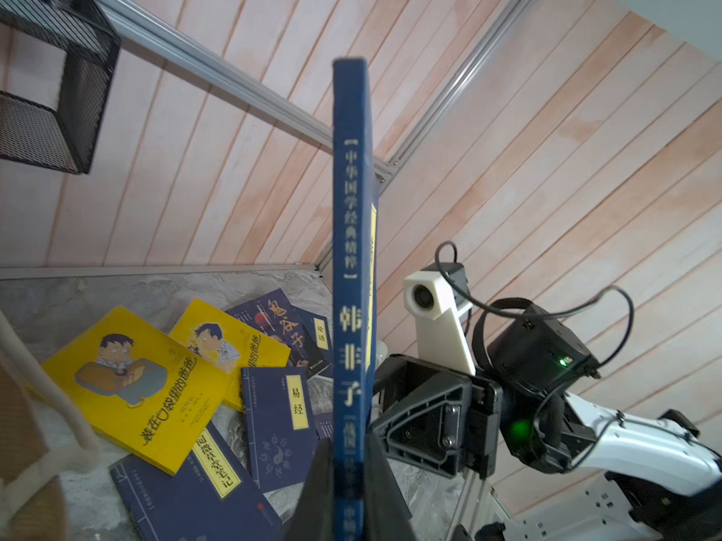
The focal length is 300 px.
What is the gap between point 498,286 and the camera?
2.628 feet

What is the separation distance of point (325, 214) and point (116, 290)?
521 millimetres

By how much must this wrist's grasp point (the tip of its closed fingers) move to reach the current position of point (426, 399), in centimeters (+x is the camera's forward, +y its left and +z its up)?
(12.2, -5.0, -3.4)

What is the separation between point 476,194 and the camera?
0.815 meters

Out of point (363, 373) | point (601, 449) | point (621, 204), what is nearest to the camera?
point (363, 373)

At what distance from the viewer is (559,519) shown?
0.462 m

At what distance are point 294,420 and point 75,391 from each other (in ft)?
1.027

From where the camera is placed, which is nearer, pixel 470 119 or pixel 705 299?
pixel 705 299

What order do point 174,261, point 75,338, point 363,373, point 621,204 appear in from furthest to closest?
point 621,204 > point 174,261 > point 75,338 > point 363,373

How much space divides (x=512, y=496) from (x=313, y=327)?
0.656 metres

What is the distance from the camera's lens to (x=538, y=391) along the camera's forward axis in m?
0.252

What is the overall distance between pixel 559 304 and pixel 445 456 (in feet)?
2.213

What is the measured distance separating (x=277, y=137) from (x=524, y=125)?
0.586 meters

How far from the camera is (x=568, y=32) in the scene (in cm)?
71.1

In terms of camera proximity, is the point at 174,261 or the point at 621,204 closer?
the point at 174,261

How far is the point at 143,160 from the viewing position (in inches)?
18.02

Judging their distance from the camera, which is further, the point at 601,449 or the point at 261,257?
the point at 261,257

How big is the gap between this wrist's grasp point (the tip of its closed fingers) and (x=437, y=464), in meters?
0.157

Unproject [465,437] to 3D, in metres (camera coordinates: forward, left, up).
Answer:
(0.213, -0.073, -0.110)

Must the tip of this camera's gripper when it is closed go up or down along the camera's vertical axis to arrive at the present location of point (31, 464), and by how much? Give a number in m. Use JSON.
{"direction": "down", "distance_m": 0.054}

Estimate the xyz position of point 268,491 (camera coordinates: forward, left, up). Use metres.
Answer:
(0.438, 0.138, -0.308)

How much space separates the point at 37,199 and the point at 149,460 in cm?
36.2

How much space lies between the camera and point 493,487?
2.659 feet

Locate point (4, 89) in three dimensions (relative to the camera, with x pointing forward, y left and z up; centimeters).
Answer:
(30.7, 37.8, 18.1)

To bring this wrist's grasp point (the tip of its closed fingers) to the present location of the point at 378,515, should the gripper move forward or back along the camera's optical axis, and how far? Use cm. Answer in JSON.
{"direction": "back", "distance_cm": 3.1}

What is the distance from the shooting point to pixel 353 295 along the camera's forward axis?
0.228ft

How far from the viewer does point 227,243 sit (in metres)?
0.693
